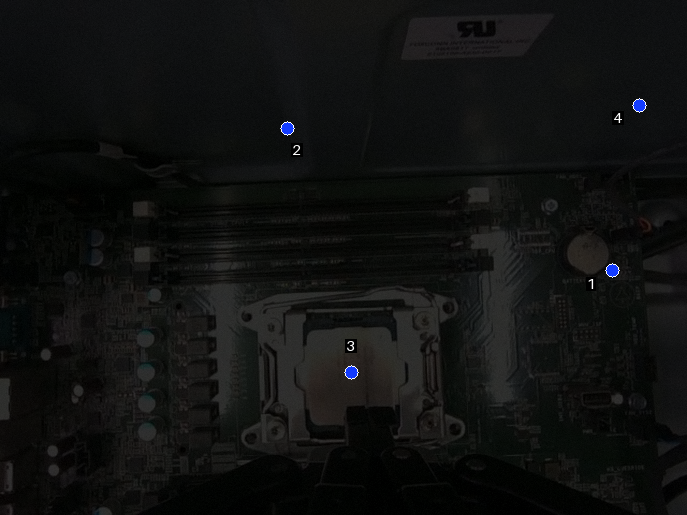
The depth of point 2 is one hundred forty-eight millimetres.
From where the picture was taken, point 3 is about one hundred ninety millimetres away.
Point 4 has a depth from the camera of one hundred thirty-seven millimetres.
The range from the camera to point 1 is two hundred three millimetres.
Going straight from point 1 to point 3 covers one hundred thirty-four millimetres.
